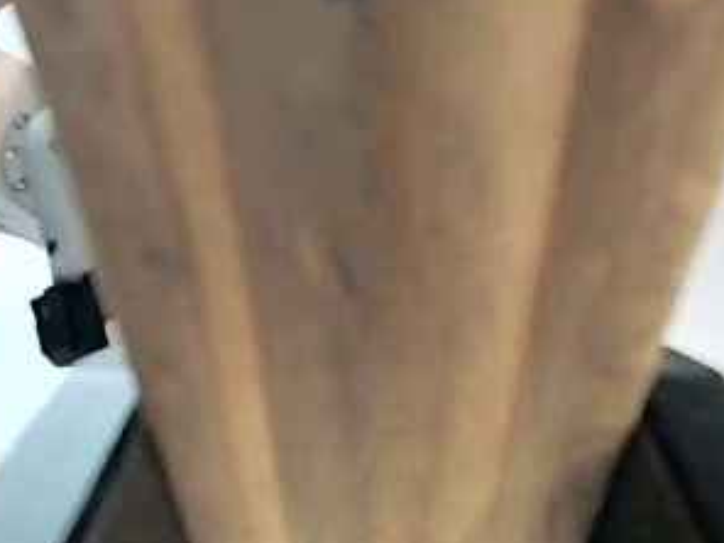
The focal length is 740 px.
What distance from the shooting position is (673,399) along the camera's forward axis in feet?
0.22

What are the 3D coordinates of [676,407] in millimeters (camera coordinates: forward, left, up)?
(66, -28, -12)

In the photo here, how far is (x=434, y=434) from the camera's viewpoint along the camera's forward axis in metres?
0.06

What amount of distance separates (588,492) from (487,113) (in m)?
0.04

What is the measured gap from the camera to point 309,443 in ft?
0.20

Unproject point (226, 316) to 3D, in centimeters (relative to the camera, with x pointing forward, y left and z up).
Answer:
(5.7, 1.1, -0.4)

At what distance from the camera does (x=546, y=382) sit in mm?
60

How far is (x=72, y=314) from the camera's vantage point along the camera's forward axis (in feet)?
0.81

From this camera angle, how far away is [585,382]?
0.06m

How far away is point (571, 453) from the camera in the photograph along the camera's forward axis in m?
0.07

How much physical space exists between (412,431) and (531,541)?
0.02m

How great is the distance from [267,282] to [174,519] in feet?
0.10

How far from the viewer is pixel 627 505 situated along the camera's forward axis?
66 mm

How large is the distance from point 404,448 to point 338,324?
0.043ft

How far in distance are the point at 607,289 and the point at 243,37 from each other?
3.3cm

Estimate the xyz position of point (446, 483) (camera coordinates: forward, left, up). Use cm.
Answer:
(6.4, -0.7, -1.9)

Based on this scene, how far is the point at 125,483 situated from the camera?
6.1 cm
